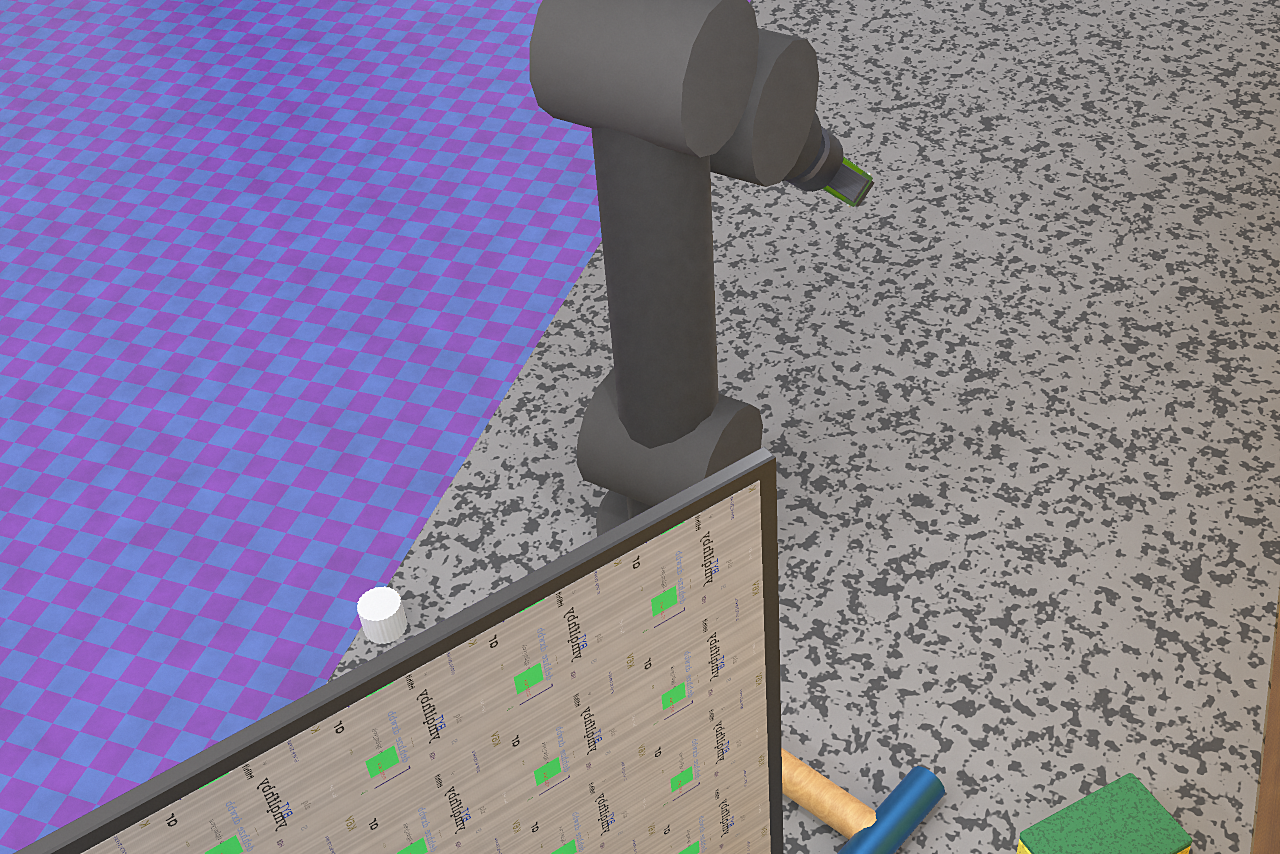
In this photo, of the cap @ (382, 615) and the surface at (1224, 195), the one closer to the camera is the cap @ (382, 615).
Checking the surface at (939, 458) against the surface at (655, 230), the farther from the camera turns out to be the surface at (939, 458).
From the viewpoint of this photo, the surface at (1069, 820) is 989 millimeters away.
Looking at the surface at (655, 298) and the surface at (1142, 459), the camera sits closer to the surface at (655, 298).
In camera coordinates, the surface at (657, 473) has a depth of 1107 millimeters.
